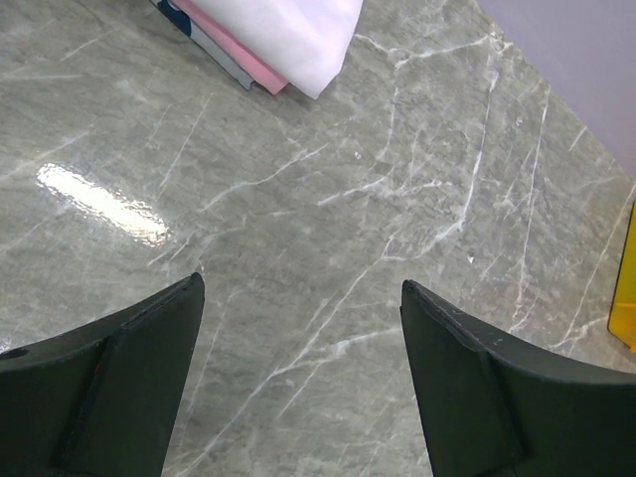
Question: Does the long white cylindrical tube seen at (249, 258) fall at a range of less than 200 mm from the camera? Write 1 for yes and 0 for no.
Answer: not in this picture

Question: Distance of the surface at (156, 311) from the lens?
Answer: ~108 mm

Question: Measure the white t-shirt seen at (298, 30) to the surface at (381, 136), straight line.
Answer: ~150 mm

